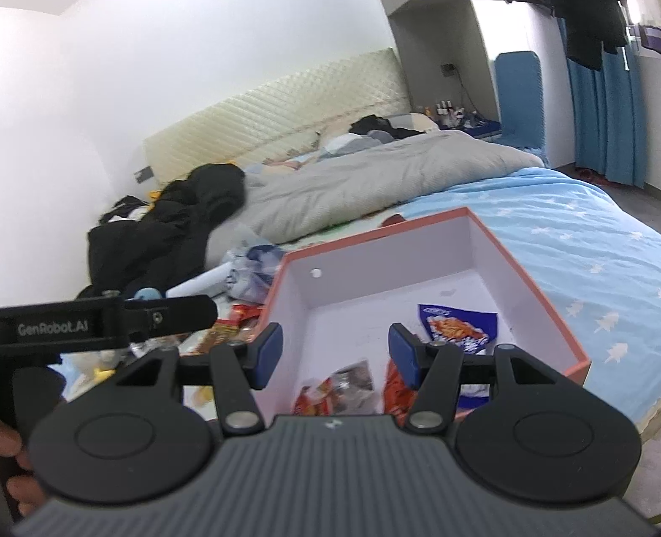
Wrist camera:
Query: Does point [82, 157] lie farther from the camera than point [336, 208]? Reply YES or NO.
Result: YES
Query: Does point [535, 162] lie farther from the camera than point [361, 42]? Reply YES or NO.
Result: NO
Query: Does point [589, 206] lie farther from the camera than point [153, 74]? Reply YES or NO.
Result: NO
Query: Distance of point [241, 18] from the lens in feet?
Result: 5.0 feet
